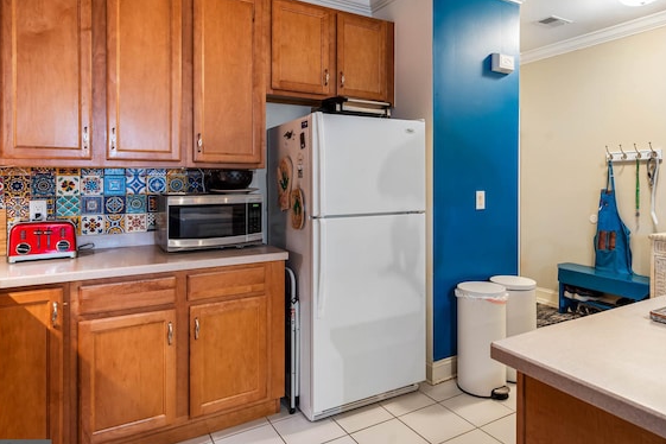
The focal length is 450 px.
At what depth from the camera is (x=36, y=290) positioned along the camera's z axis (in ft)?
6.37

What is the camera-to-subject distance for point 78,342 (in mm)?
2042

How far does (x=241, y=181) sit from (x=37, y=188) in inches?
42.6

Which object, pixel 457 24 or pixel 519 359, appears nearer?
pixel 519 359

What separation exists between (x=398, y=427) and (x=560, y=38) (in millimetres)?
3771

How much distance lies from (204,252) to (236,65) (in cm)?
108

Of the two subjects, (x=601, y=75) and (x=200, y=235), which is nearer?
(x=200, y=235)

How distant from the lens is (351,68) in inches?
116

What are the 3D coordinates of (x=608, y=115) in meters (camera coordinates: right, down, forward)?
(2.51, -0.97, 3.97)

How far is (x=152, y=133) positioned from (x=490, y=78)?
7.28 feet

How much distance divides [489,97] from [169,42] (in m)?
2.07

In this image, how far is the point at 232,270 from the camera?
236cm

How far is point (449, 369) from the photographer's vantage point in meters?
2.98

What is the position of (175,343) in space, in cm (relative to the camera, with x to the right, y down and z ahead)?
(-77, 60, 224)

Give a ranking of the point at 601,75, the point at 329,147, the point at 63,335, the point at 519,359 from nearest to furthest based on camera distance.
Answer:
the point at 519,359, the point at 63,335, the point at 329,147, the point at 601,75

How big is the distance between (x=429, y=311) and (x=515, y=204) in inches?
42.1

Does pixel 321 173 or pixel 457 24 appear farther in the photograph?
pixel 457 24

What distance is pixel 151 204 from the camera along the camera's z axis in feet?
9.04

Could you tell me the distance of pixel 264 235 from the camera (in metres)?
3.07

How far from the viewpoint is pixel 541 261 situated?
15.0 feet

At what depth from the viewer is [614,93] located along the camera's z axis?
154 inches

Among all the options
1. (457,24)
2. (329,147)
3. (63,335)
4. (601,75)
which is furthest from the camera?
(601,75)

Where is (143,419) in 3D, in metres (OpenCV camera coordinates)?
(-0.90, 0.94, 2.18)
